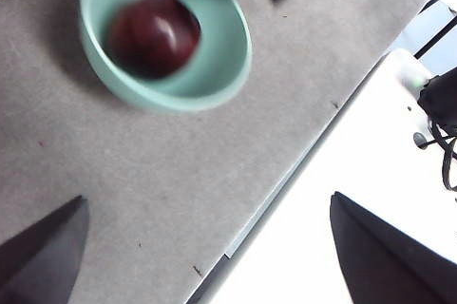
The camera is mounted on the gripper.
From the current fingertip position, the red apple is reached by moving 4cm to the left, 1cm up and 20cm forward.
